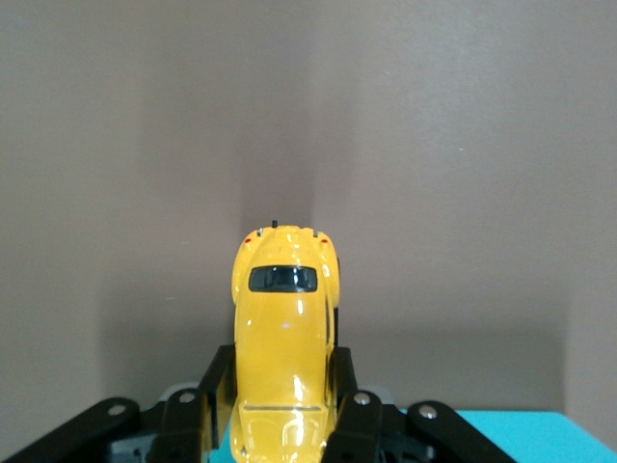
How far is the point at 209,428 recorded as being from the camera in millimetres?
118

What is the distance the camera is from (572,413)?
25.8 centimetres

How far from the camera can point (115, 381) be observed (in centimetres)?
27.8

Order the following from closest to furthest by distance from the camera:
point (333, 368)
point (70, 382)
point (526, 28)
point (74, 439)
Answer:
point (74, 439)
point (333, 368)
point (526, 28)
point (70, 382)

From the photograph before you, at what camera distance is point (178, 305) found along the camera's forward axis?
270mm

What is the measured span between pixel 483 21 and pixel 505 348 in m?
0.221

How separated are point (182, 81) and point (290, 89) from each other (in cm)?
7.6

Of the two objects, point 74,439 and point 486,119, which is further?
point 486,119

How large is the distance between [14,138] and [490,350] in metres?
0.372

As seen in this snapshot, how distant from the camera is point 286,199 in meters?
0.259

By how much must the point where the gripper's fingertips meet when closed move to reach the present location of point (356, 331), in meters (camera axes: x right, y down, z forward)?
(0.043, 0.010, 0.099)

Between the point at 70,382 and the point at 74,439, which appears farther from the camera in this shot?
the point at 70,382

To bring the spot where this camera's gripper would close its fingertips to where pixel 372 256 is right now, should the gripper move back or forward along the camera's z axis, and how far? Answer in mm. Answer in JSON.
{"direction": "forward", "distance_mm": 95}

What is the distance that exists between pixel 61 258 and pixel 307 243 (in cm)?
21.9

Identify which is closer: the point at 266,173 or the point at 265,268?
the point at 265,268

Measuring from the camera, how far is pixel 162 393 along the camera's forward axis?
276 millimetres

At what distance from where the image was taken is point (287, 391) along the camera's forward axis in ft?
0.449

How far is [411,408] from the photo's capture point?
0.363ft

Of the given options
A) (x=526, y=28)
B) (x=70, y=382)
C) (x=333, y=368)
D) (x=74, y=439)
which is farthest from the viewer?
(x=70, y=382)

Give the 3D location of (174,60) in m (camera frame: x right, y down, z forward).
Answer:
(-0.094, -0.120, 0.257)

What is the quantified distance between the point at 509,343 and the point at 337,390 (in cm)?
18.7

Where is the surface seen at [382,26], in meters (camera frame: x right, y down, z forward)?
(0.048, -0.137, 0.246)

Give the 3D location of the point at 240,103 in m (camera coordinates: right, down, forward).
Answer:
(-0.048, -0.089, 0.256)

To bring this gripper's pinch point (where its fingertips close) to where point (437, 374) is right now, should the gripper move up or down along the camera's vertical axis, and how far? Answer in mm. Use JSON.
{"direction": "down", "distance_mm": 40}

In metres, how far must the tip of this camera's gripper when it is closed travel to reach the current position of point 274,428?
0.030

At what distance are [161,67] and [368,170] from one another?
161mm

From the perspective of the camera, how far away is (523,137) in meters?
0.246
